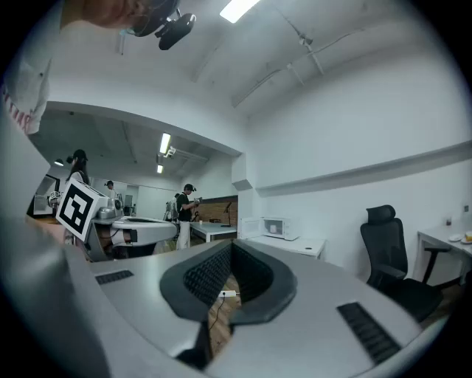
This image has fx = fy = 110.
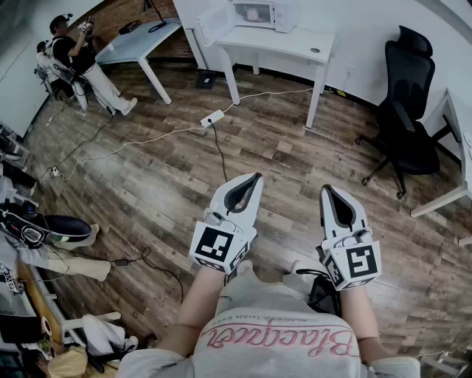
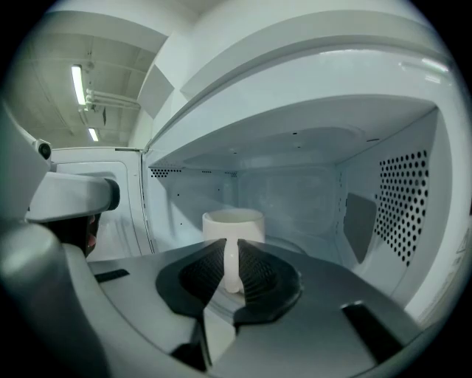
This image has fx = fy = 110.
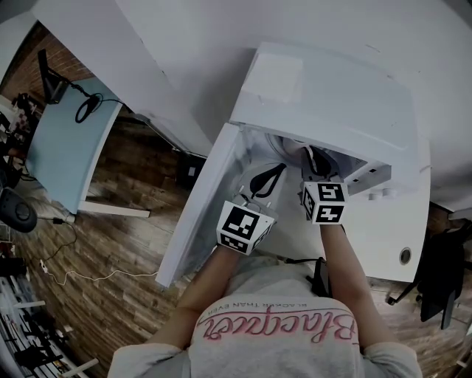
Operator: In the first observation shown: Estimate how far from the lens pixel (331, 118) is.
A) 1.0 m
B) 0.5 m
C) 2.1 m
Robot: A
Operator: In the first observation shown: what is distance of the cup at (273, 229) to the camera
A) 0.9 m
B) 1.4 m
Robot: B
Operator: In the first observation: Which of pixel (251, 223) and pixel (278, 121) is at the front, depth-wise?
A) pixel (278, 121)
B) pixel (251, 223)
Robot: B
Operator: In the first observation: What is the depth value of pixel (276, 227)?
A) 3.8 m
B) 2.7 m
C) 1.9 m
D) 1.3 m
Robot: D
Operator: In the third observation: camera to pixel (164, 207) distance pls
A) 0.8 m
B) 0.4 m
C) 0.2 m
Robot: C
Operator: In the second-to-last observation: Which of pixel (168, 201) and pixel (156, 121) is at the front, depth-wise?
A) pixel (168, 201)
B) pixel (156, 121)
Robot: A
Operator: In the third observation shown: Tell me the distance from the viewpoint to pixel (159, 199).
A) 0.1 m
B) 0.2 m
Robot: B
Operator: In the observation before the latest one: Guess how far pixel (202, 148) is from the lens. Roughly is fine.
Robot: 0.1 m
